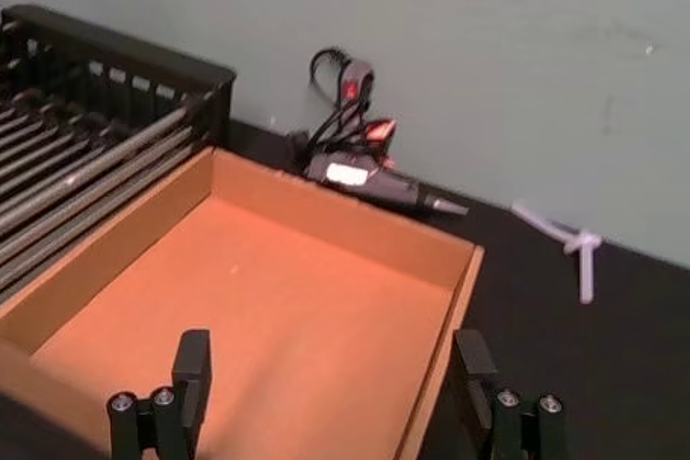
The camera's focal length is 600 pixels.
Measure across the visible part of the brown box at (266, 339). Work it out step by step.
True size ≈ 20.1 cm
Opposite edges: (58, 263), (434, 402)
Apparent size = √((434 − 58)² + (402 − 263)²) = 401 px
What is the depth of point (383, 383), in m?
0.320
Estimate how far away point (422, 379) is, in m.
0.326
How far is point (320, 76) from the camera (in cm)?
49.6
